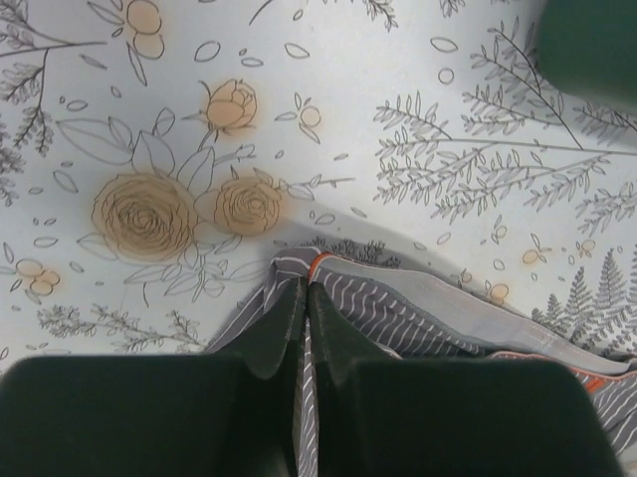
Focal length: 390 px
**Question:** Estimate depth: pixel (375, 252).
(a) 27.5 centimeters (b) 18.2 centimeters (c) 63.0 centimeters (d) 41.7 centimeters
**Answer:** b

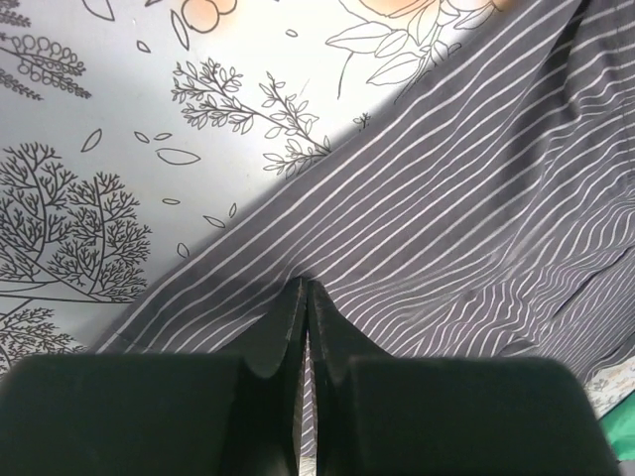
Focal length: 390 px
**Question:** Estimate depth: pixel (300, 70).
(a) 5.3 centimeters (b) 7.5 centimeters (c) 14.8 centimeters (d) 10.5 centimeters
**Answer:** d

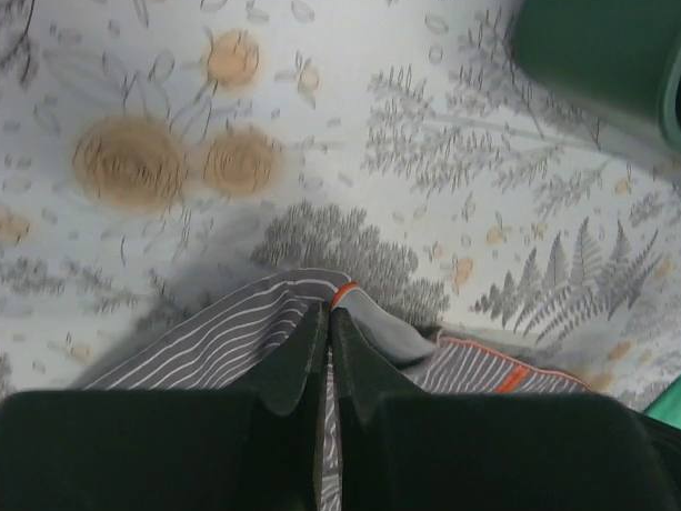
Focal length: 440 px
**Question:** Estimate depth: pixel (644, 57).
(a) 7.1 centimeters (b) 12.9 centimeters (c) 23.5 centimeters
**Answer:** b

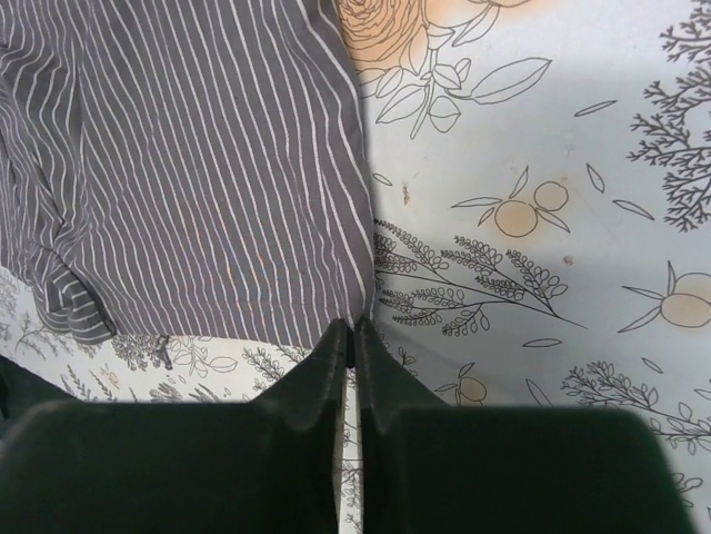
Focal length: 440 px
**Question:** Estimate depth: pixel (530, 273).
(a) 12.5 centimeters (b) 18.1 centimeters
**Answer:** a

